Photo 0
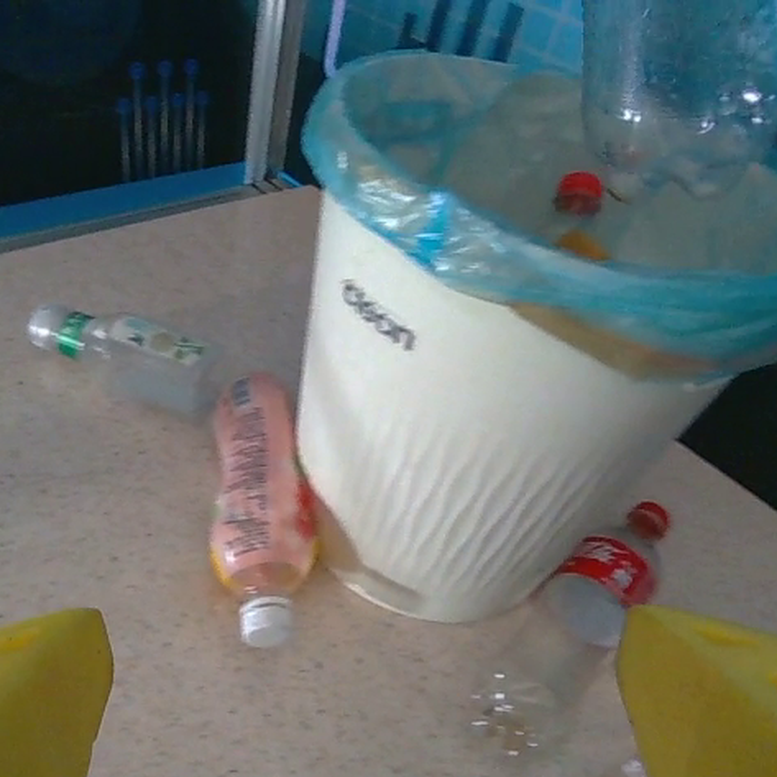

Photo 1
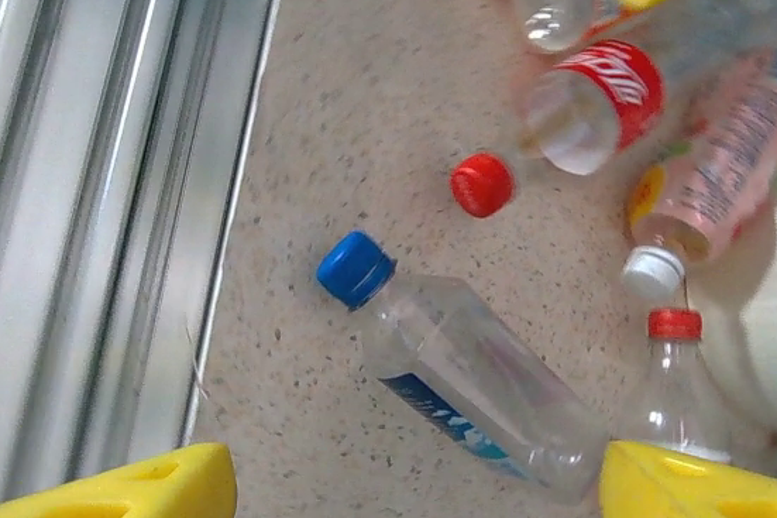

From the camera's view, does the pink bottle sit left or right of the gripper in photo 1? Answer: right
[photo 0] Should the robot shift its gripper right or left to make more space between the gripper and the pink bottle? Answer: right
